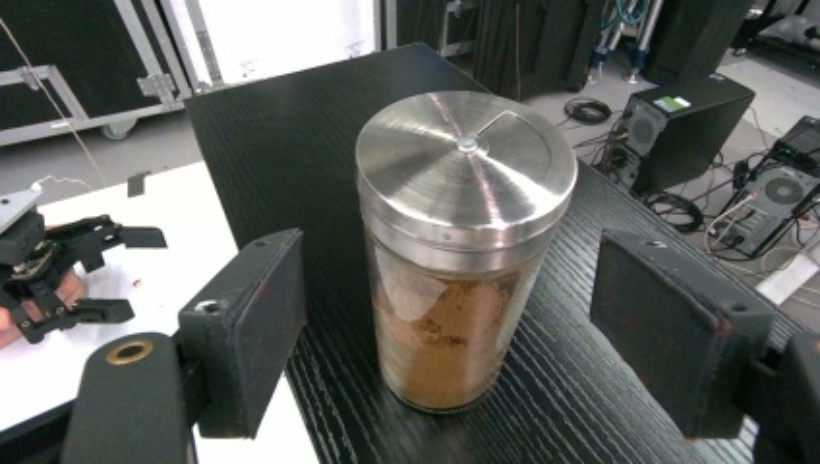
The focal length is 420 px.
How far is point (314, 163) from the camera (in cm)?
25.0
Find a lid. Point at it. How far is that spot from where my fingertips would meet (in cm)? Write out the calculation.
Where the fingertips would meet: pixel (442, 255), depth: about 11.2 cm
Lid: pixel (468, 169), depth: about 8.9 cm
Forward = object depth - fingertip depth = 8.9 - 11.2 = -2.3 cm
Right of the fingertips: about 0.4 cm
Down from the fingertips: about -2.0 cm
Distance = sqrt(forward^2 + right^2 + down^2) = sqrt((-2.3)^2 + 0.4^2 + (-2.0)^2) = 3.1 cm
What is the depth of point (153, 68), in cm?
157.2
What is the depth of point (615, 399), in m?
0.16
